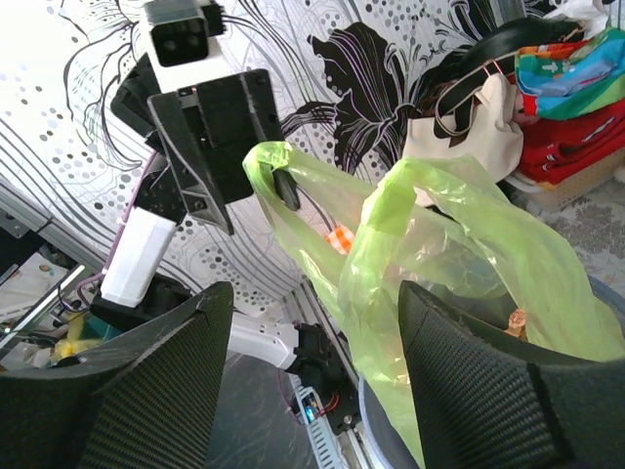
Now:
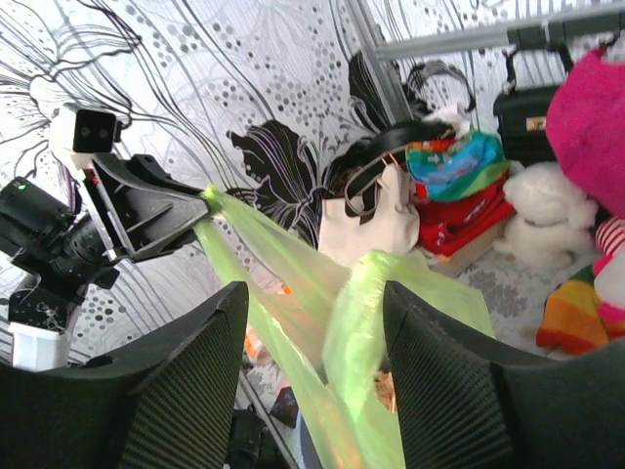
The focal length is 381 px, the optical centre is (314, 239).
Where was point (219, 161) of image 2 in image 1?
[298, 71]
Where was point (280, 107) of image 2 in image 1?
[368, 7]
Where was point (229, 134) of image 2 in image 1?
[311, 39]
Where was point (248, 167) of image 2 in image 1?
[329, 78]
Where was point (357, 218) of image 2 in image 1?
[447, 139]
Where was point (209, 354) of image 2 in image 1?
on the gripper
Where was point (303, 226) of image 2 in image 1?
[384, 148]
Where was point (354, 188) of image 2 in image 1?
[446, 104]
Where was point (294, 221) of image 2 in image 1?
[375, 142]
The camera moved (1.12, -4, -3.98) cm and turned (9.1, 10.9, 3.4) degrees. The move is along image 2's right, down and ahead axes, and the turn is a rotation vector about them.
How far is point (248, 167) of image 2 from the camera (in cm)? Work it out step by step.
Match in image 1: (329, 78)
Lens distortion: small
With the camera's turn undone = (329, 78) rotated by (-9.1, -10.9, -3.4) degrees = (250, 145)
Parallax in y = 145 - 167 = -22 px
Pixels from centre = 145 - 239 = -94 px
Depth = (focal length * move down - pixels from centre * move ahead) / parallax = (381 * (-4) - (-94) * (-3.98)) / (-22) = (-1524 - 374.12) / (-22) = -1898.12 / (-22) = 86.3 cm
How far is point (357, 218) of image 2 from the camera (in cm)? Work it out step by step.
Match in image 1: (447, 139)
Lens distortion: small
With the camera's turn undone = (447, 139) rotated by (-9.1, -10.9, -3.4) degrees = (363, 200)
Parallax in y = 200 - 218 = -18 px
Pixels from centre = 200 - 239 = -39 px
Depth = (focal length * move down - pixels from centre * move ahead) / parallax = (381 * (-4) - (-39) * (-3.98)) / (-18) = (-1524 - 155.22) / (-18) = -1679.22 / (-18) = 93.3 cm
